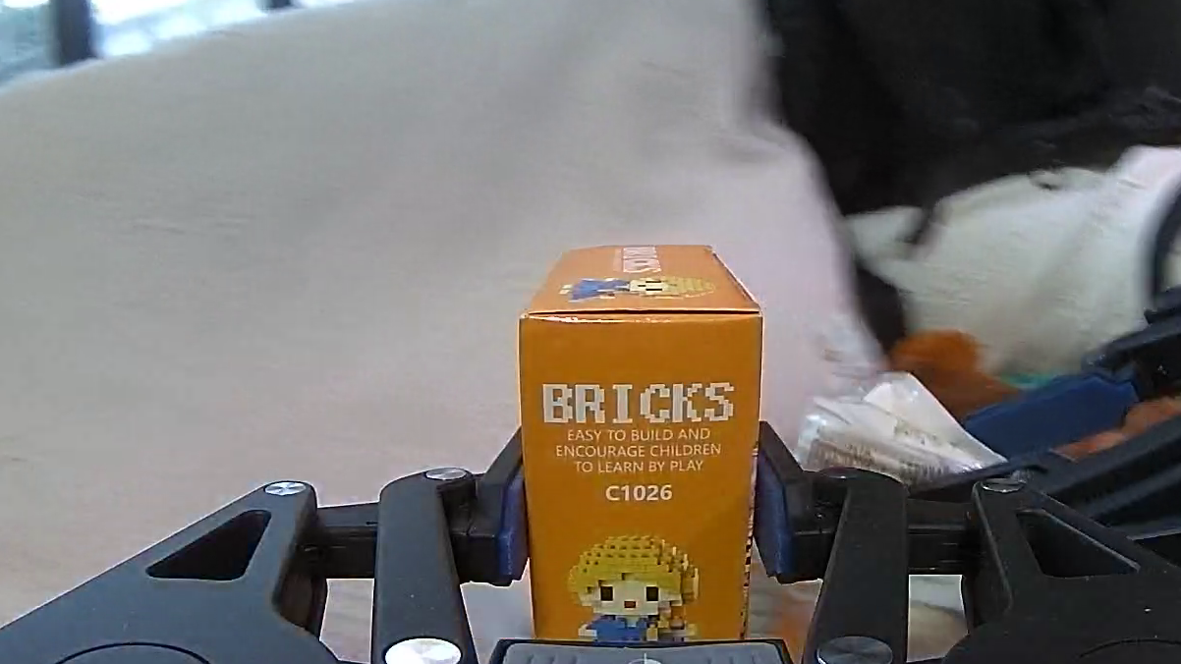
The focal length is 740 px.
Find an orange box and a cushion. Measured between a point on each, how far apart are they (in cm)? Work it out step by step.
Orange box: pixel (639, 443), depth ~ 10.9 cm
Cushion: pixel (215, 239), depth ~ 42.5 cm
Offset in the image plane ~ 27.9 cm
Depth offset = 42.5 - 10.9 = 31.6 cm
Straight-line distance = sqrt(offset in the image plane**2 + depth offset**2) = sqrt(27.9**2 + 31.6**2) = 42.2 cm
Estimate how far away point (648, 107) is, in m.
0.54
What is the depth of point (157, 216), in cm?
41.6
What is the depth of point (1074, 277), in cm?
41.5
